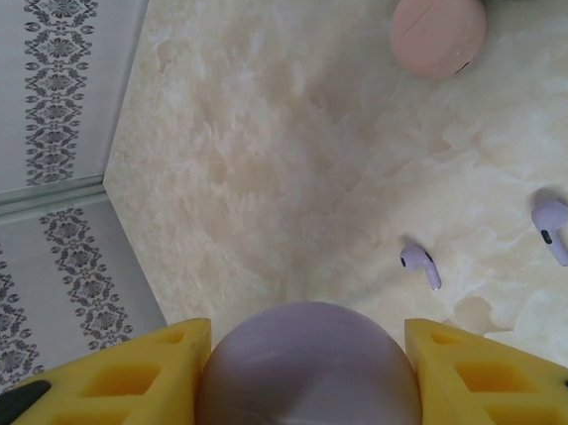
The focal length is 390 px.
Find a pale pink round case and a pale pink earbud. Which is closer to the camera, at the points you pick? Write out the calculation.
Pale pink round case: pixel (439, 21), depth ≈ 19.0 cm
Pale pink earbud: pixel (415, 257), depth ≈ 24.7 cm
Compare the depths: 19.0 < 24.7
Closer to the camera: pale pink round case
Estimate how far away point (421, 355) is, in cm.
7.7
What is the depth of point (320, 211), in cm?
31.2
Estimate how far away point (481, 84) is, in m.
0.202
